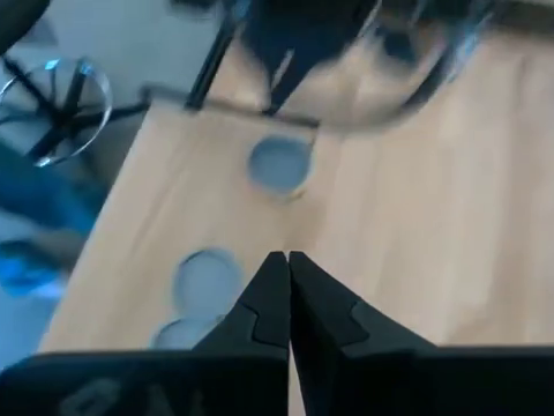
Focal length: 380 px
What is the distance between the camera and point <197, 145> (millimetres)? Just the number.
415
How far back from the lens is point <266, 164> (millimetres)? Just the number.
380
When you look at this picture and think about how far things are from the camera, which would you say is nearer, point <409, 52> or point <413, 194>?
point <409, 52>
If I'm looking through this camera, how far away is point <32, 56> (millimetres)? Just the number.
1650
does the camera sit more than 380 millimeters from point <519, 222>
(Y/N)
Y.
How far off is point <206, 76> from whoever took this picture (millimetres)? Just the number.
628
